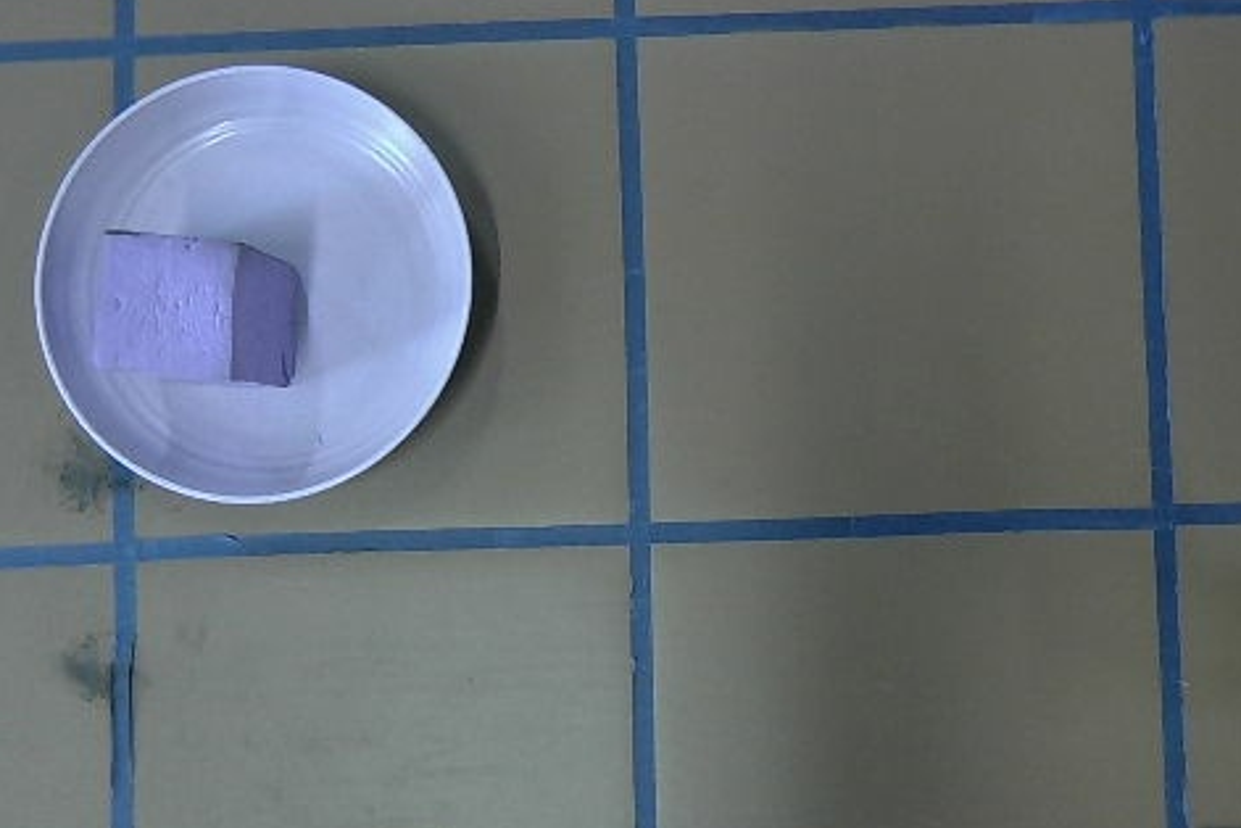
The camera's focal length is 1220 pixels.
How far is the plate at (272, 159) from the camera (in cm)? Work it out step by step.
True size ≈ 19.9 cm
Edges: (252, 67), (252, 502)
Size in pixels = 502 − 67 = 435 px
Distance = focal length × true size ÷ size in pixels = 1220 × 19.9 ÷ 435 = 55.8 cm
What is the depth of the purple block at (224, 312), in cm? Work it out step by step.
True size ≈ 8.2 cm
Edges: (96, 299), (295, 320)
Size in pixels = √((295 − 96)² + (320 − 299)²) = 200 px
Distance = focal length × true size ÷ size in pixels = 1220 × 8.2 ÷ 200 = 50.0 cm
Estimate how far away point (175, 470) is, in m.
0.55
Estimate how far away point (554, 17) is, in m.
0.58
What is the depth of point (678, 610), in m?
0.56
